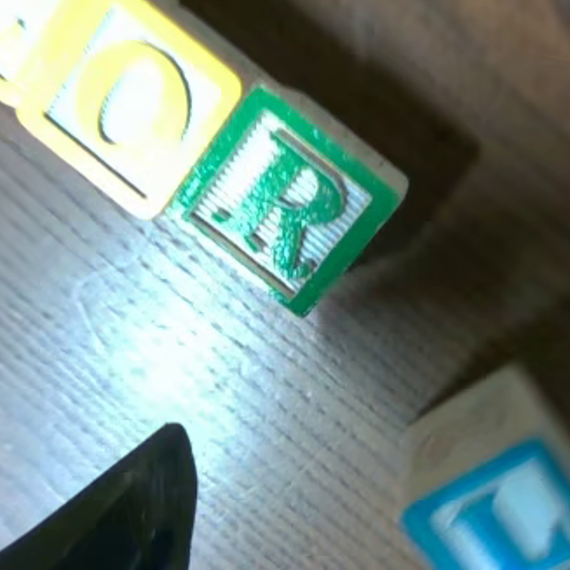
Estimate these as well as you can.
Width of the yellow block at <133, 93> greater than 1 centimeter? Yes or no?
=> yes
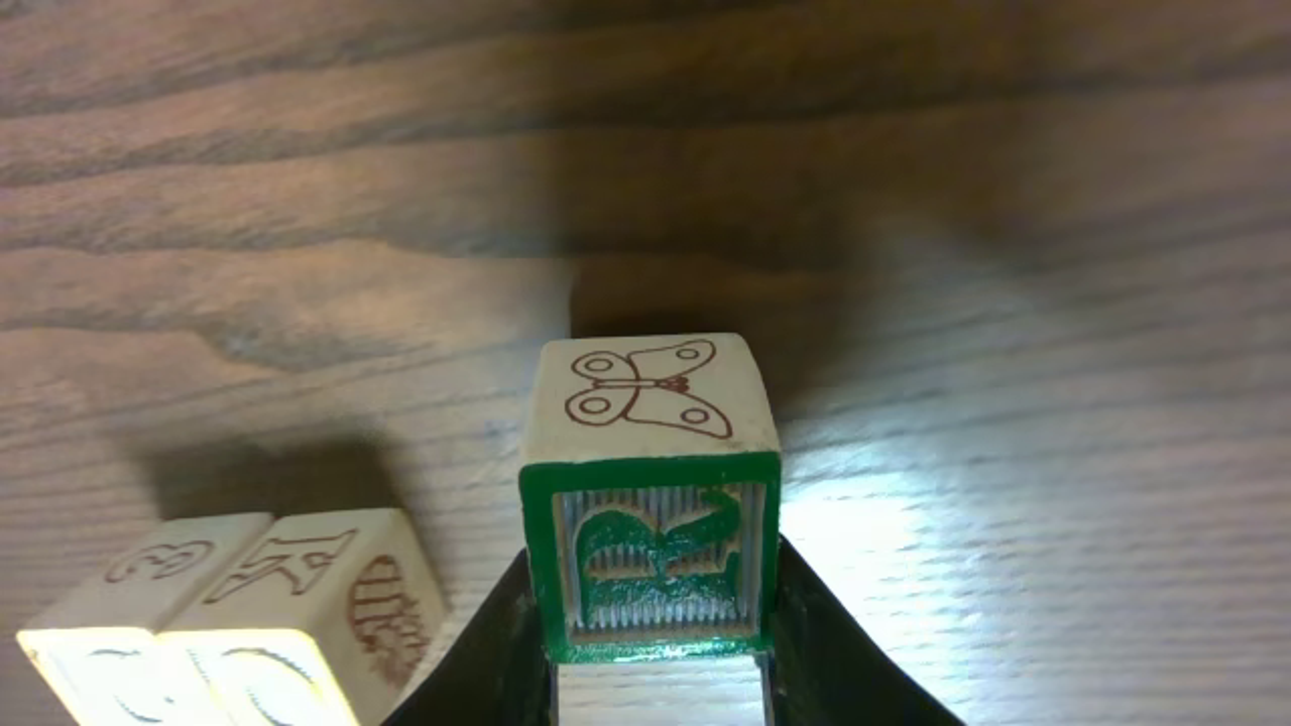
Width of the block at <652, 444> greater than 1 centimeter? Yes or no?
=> yes
